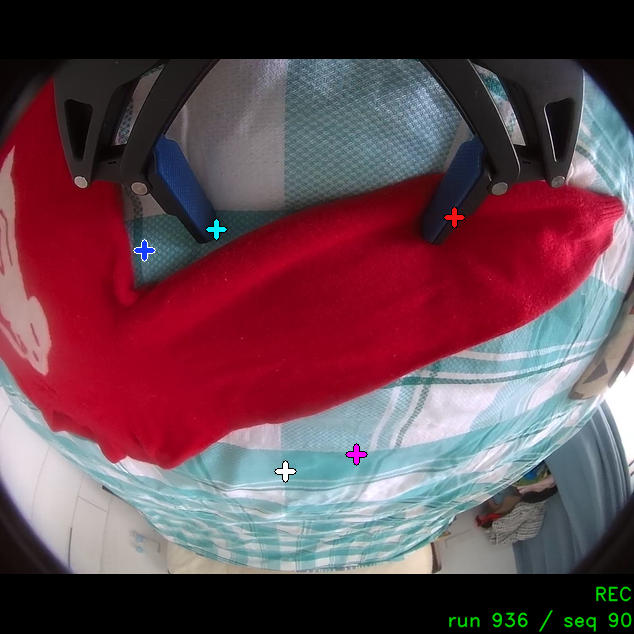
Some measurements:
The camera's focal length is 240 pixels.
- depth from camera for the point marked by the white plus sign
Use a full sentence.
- In this image, the depth of the point marked by the white plus sign is roughly 188 mm.
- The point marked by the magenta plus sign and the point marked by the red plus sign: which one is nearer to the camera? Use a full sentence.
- The point marked by the magenta plus sign and the point marked by the red plus sign differ in depth, and the closer of them is the point marked by the red plus sign.
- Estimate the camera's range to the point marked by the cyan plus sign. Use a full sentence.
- The distance between the lens and the point marked by the cyan plus sign is 92 mm.
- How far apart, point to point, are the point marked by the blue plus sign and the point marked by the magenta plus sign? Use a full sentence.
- Measured in 3D, the distance from the point marked by the blue plus sign to the point marked by the magenta plus sign is 206 mm.
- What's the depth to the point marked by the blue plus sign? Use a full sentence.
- The range from the camera to the point marked by the blue plus sign is 86 mm.
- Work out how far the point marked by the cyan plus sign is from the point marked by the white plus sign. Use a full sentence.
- A string stretched from the point marked by the cyan plus sign to the point marked by the white plus sign would measure 205 mm.
